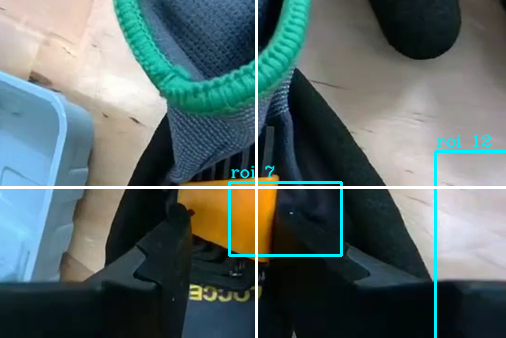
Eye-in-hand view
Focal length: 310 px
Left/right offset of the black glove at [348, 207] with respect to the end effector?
right 3.1 cm
